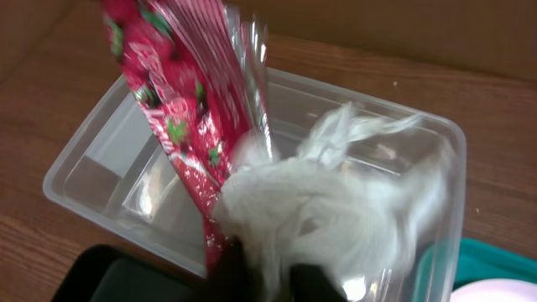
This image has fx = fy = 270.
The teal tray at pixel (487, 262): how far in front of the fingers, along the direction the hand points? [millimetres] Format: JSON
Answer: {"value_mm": 119}
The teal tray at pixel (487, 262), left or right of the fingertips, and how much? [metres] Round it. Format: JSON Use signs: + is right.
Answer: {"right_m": 0.21}
